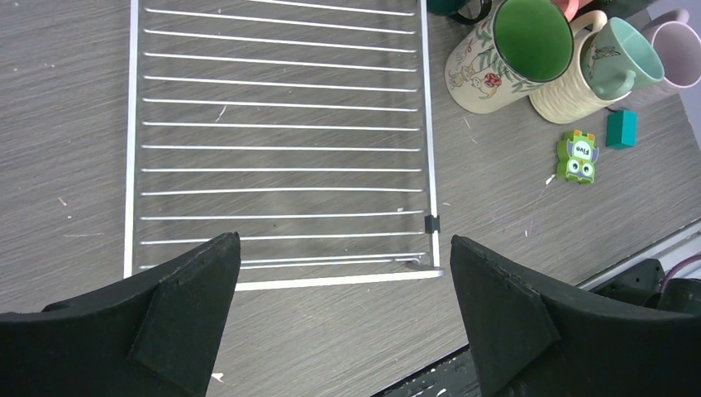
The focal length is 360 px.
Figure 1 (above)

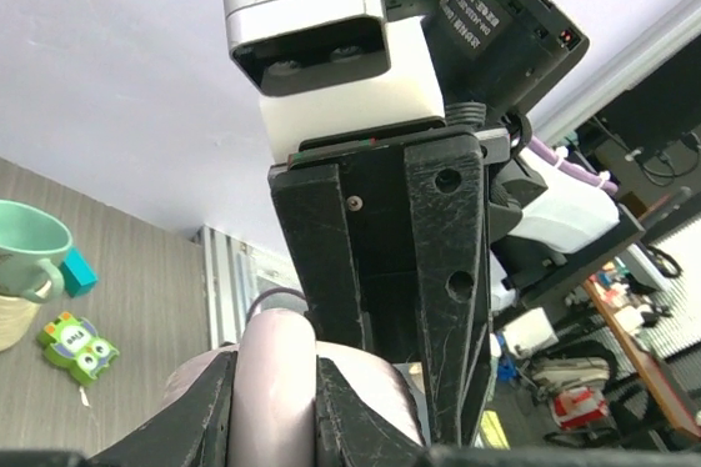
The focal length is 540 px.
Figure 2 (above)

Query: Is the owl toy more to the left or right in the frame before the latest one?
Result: right
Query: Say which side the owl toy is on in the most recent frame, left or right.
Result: left
